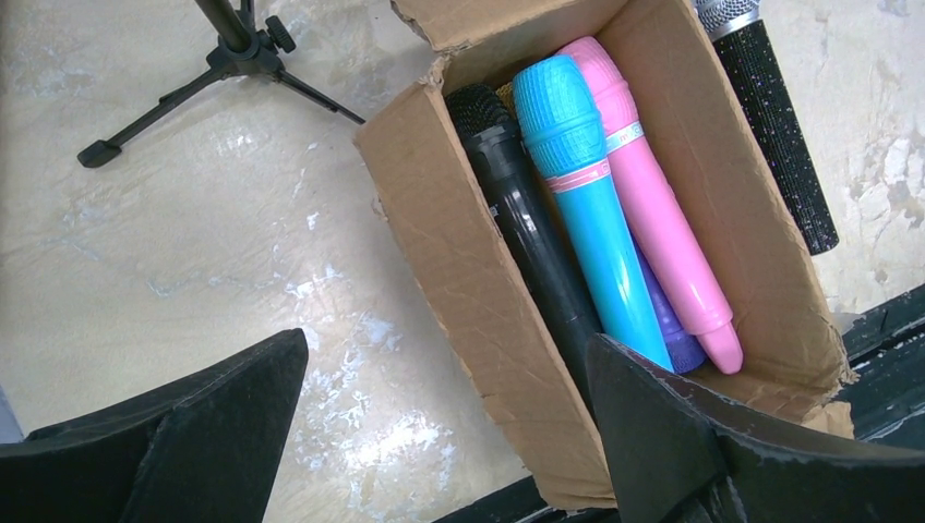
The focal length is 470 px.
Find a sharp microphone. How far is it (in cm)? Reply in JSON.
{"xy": [663, 233], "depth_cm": 29.4}
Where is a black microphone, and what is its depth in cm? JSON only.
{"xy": [763, 92], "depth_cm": 34.7}
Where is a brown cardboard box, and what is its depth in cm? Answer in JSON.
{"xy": [490, 35], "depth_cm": 21.4}
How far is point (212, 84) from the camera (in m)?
0.315
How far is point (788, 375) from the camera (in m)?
0.282
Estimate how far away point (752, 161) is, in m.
0.246
